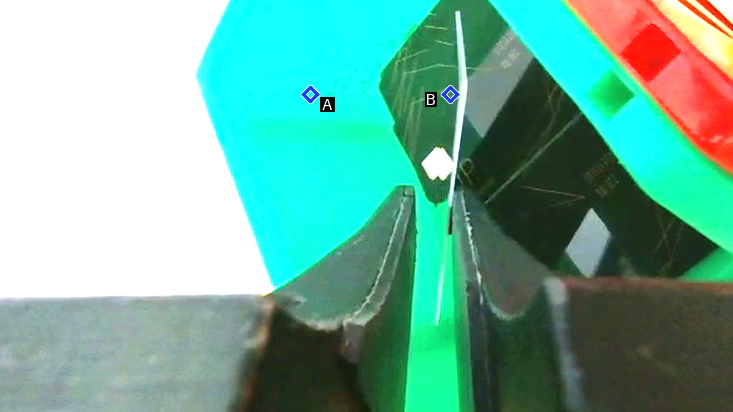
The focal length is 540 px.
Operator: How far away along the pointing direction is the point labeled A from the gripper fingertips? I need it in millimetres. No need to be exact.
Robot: The forward distance from the fingertips along the gripper's pointing direction to the point labeled A is 73 millimeters.
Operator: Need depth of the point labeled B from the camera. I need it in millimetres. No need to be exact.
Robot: In camera coordinates, the point labeled B has a depth of 214 millimeters.
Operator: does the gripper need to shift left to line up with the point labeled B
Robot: no
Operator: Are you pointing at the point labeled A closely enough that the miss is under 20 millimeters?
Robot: no
